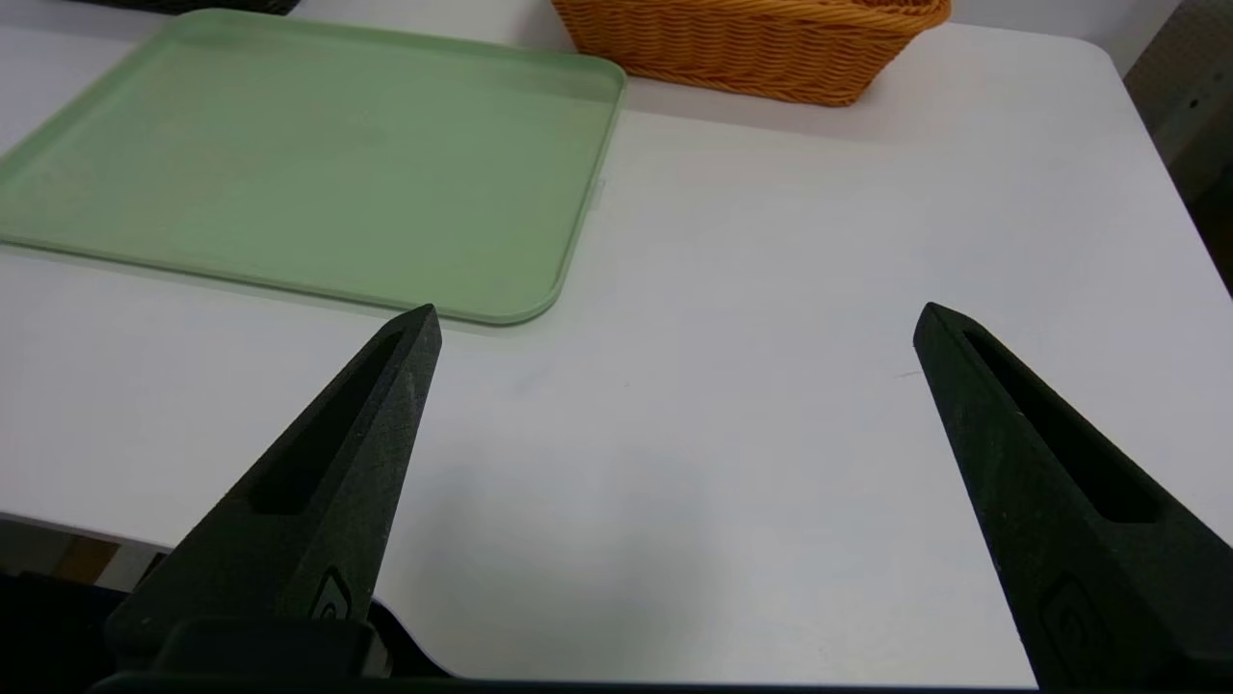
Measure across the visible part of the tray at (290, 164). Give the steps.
Actual size: about 38.5 cm
Edges: (61, 111), (591, 199)
Size in pixels = sqrt((591 - 61)^2 + (199 - 111)^2) = 537 px
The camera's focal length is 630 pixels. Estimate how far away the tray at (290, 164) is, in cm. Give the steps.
Distance = focal length * actual size / size in pixels = 630 * 38.5 / 537 = 45.2 cm
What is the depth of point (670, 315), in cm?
35.8
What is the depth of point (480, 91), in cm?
47.7
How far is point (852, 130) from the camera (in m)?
0.47
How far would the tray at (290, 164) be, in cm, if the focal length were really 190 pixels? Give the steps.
Distance = focal length * actual size / size in pixels = 190 * 38.5 / 537 = 13.6 cm
